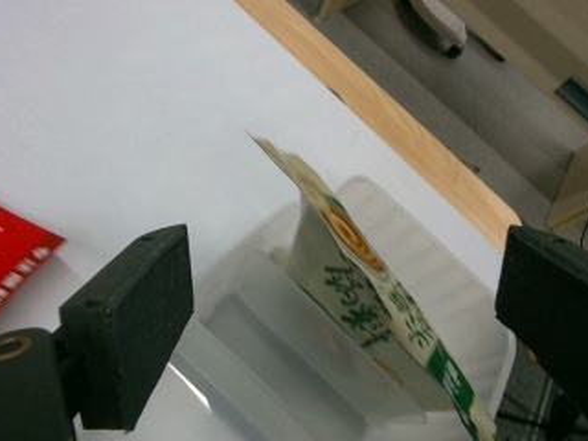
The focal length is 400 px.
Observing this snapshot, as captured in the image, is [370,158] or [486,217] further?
[486,217]

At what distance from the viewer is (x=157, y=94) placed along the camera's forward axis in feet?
1.03

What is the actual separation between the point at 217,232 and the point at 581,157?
181.2 cm

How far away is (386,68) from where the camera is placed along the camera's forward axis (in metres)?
1.50

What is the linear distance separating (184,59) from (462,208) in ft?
0.98

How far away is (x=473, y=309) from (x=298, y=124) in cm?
21.0

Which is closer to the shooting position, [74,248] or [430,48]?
[74,248]

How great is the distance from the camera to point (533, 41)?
1125mm

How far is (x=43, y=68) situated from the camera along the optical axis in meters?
0.29

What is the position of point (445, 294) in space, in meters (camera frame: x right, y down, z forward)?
(0.089, 0.043, 0.229)

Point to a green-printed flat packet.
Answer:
[361,294]

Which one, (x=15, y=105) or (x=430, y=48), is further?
(x=430, y=48)

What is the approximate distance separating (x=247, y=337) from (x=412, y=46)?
167.2cm

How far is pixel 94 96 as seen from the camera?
11.54 inches

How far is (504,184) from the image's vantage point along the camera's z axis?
55.72 inches

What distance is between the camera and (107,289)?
0.226ft

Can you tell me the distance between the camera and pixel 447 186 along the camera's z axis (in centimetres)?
41.1

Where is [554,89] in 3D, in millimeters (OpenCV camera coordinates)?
(778, -394, 1155)
